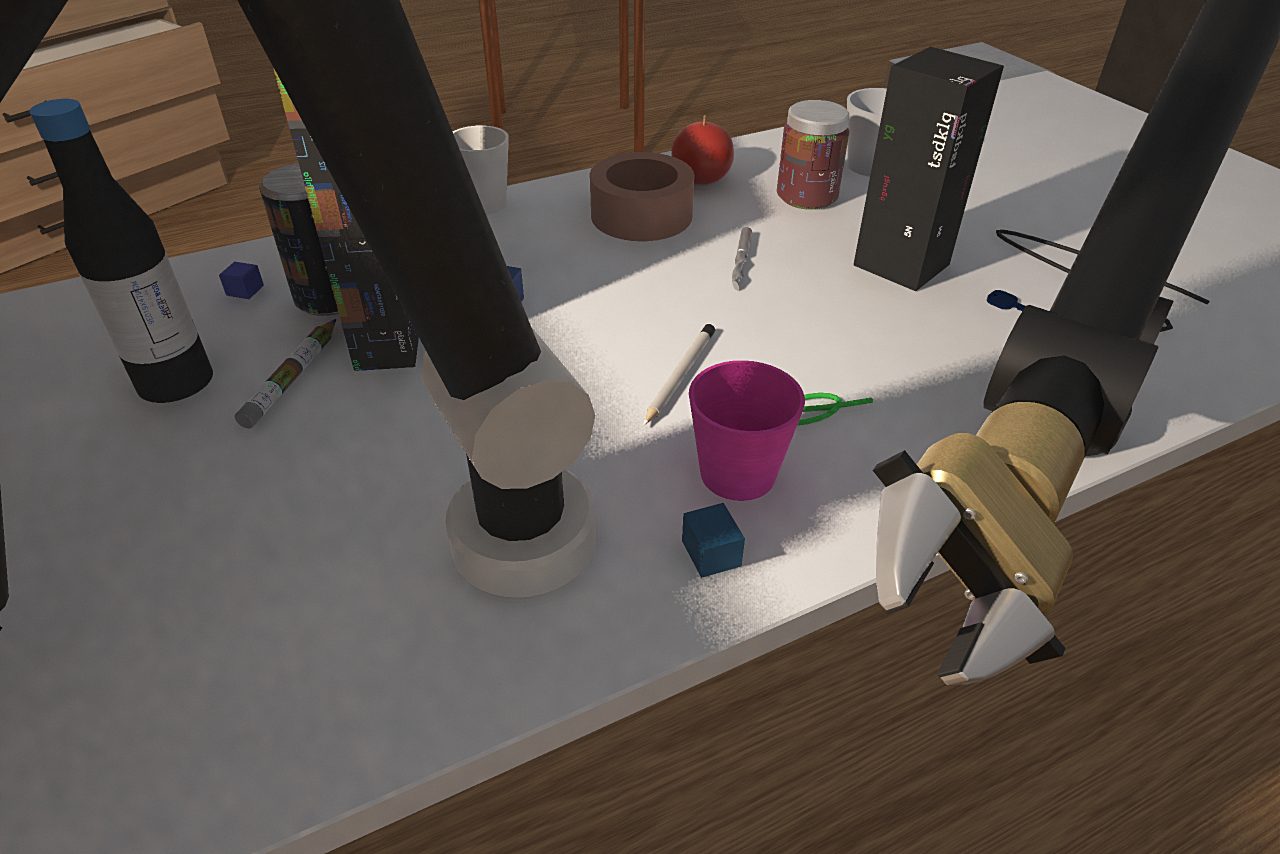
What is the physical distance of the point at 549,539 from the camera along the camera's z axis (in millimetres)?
560

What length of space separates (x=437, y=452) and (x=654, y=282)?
29.6cm

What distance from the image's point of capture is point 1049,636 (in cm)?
35.4

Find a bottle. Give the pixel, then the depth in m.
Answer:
(122,263), 0.633 m

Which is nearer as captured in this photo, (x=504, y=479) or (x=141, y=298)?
(x=504, y=479)

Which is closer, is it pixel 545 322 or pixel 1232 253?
pixel 545 322

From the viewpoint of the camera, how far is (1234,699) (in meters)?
1.191

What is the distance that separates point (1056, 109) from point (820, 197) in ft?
1.538

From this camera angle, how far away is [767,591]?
57.3cm

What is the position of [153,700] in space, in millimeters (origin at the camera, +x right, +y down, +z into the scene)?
(-284, 160, 511)

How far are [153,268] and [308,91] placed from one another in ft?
1.257

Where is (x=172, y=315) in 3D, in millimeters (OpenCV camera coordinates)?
(-362, -86, 679)

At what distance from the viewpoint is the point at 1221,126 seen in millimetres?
498

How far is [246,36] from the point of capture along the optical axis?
3209 mm

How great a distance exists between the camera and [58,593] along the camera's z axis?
0.569 metres

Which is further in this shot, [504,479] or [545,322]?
[545,322]

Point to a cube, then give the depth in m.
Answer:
(241, 280), 0.812 m

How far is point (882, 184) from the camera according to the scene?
810mm

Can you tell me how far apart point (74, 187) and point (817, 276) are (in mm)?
621
